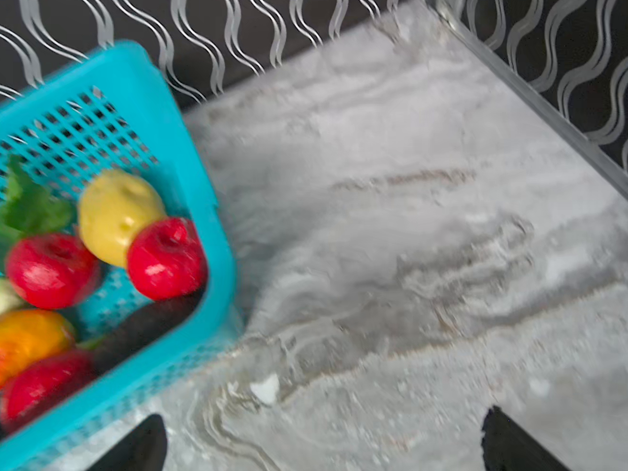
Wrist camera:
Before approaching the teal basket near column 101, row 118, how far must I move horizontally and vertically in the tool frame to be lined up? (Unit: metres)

0.196 to the left, 0.056 up

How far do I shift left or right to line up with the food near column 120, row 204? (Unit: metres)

0.164 to the left

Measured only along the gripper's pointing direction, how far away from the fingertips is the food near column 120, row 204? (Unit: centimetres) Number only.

18.9

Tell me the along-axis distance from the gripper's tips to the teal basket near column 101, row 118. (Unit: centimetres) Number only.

24.5

